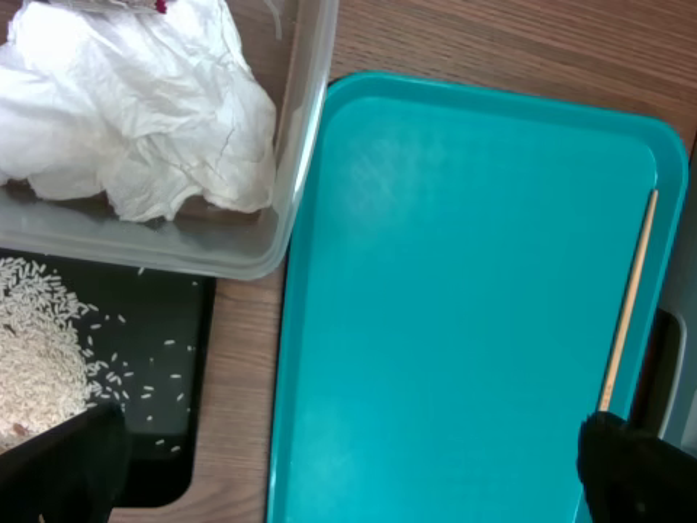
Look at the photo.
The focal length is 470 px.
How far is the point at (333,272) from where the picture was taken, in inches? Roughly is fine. 14 in
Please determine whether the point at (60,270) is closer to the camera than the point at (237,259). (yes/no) No
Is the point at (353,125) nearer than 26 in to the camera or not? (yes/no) Yes
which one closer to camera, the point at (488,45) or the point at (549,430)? The point at (488,45)
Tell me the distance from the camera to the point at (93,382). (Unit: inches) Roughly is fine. 13 in
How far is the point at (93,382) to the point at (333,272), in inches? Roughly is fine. 7 in
